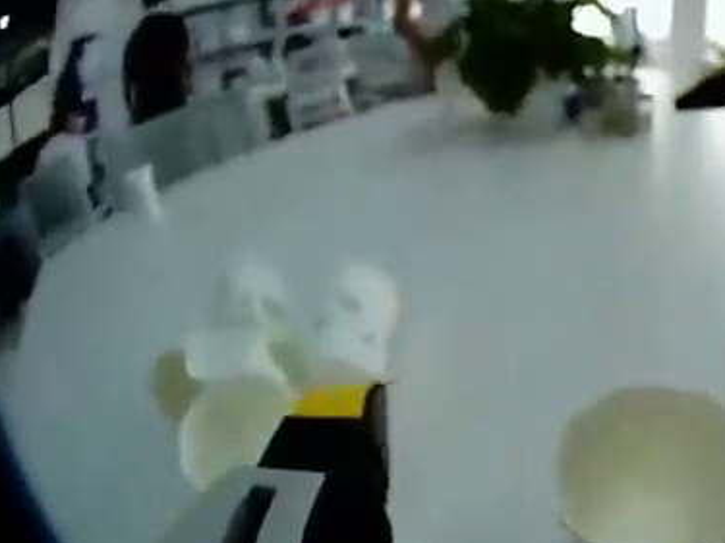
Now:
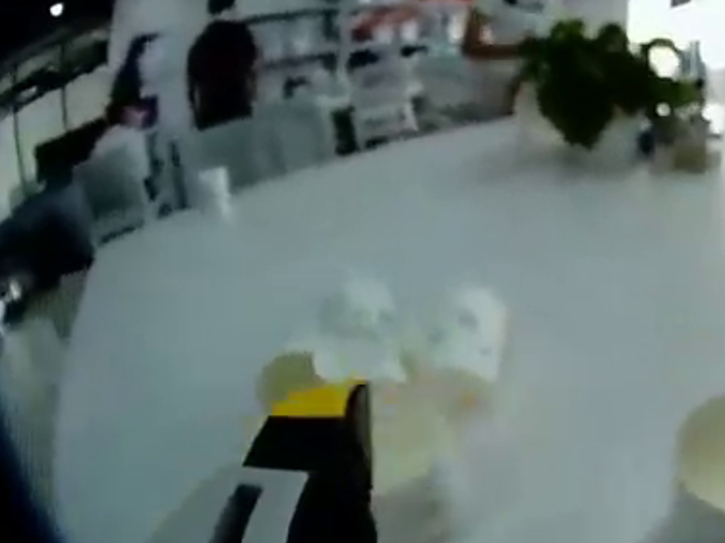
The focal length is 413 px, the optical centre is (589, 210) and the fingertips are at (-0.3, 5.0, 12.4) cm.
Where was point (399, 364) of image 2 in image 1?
[269, 355]
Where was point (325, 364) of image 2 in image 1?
[197, 360]
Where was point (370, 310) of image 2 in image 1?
[254, 297]
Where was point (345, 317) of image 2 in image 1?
[231, 307]
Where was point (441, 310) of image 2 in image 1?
[326, 294]
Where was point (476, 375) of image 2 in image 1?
[357, 365]
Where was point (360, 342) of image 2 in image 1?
[245, 334]
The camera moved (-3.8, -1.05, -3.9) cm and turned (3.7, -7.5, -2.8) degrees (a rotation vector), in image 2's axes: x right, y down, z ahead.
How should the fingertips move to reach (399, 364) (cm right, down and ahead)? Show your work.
Match in image 1: (269, 355)
Lens distortion: too large to triangulate
Depth ≈ 21.7 cm
Right of the camera ≈ -11.5 cm
Down from the camera ≈ 9.3 cm
From the fingertips = (right, down, depth) - fingertips = (-11.5, 9.3, 21.7) - (-0.3, 5.0, 12.4) = (-11.2, 4.3, 9.3) cm
Between the fingers? no
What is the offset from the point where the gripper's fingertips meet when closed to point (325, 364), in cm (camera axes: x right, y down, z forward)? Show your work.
Match in image 1: (197, 360)
Lens distortion: too large to triangulate
Depth ≈ 19.8 cm
Right of the camera ≈ -15.9 cm
Down from the camera ≈ 9.3 cm
From the fingertips = (right, down, depth) - fingertips = (-15.9, 9.3, 19.8) - (-0.3, 5.0, 12.4) = (-15.6, 4.3, 7.4) cm
Between the fingers? no
